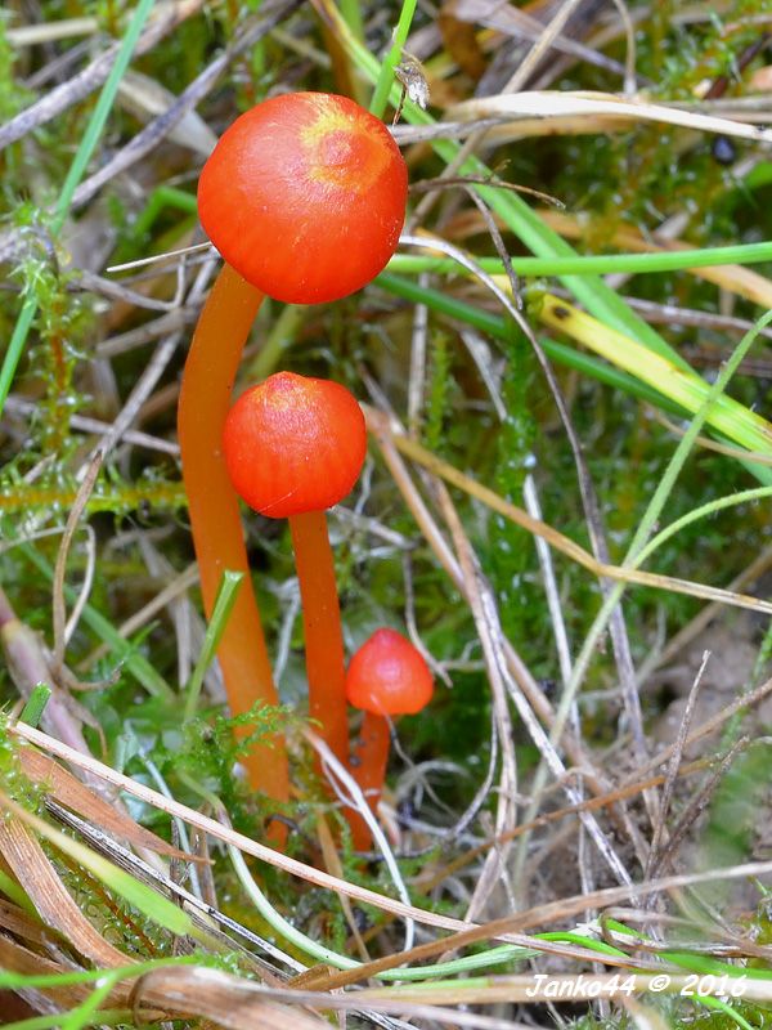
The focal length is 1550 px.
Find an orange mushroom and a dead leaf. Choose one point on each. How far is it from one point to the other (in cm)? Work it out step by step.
Orange mushroom: at (301, 252), depth ≈ 10.0 cm
Dead leaf: at (93, 805), depth ≈ 11.1 cm
Gap in the image plane ≈ 4.1 cm
Depth gap = 11.1 - 10.0 = 1.1 cm
Total distance = √(gap in the image plane² + depth gap²) = √(4.1² + 1.1²) = 4.2 cm
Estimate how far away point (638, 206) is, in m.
0.153
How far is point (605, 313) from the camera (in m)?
0.134
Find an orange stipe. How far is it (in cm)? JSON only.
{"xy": [224, 509], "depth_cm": 12.2}
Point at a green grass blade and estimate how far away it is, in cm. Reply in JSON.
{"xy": [110, 636], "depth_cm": 14.0}
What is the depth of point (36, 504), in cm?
13.8
